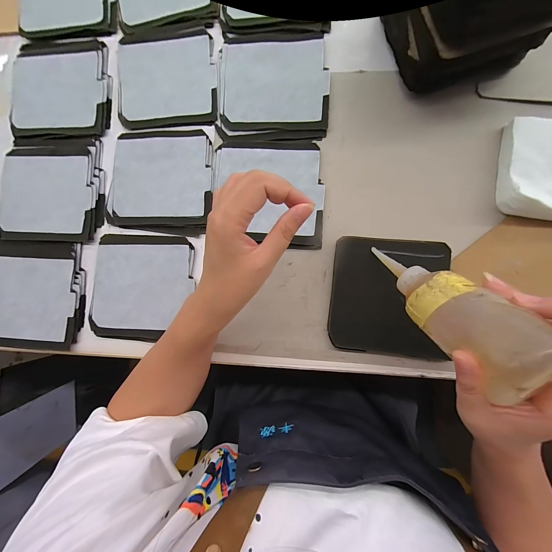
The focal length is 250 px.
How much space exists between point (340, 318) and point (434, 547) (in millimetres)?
198

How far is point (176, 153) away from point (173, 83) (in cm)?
10.2

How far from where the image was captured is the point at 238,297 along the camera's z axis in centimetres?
20.7

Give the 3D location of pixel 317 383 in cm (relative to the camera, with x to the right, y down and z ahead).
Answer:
(7.4, 19.1, 44.0)

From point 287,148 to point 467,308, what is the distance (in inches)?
10.39

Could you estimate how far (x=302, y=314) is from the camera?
0.31 metres

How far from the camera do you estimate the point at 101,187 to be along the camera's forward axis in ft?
1.12

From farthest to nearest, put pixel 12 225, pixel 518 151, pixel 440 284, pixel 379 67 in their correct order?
pixel 12 225 > pixel 379 67 > pixel 518 151 > pixel 440 284

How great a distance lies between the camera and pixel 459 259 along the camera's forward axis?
0.29 metres

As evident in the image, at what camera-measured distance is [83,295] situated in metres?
0.33

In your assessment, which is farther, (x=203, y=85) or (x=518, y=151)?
(x=203, y=85)

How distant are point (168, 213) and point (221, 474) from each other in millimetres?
301

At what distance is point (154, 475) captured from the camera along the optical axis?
0.21 meters

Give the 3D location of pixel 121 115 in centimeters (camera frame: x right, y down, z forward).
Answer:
(-21.3, -22.1, 34.5)

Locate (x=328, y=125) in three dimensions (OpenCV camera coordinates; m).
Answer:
(0.067, -0.190, 0.316)

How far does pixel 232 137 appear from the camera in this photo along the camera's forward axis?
0.33 m

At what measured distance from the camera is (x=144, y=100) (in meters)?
0.34

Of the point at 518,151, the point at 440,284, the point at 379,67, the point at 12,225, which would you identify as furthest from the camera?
the point at 12,225

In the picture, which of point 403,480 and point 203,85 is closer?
point 403,480

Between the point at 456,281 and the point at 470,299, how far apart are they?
2.1 cm

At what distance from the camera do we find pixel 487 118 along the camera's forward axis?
0.983 feet

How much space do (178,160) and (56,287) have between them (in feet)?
0.76
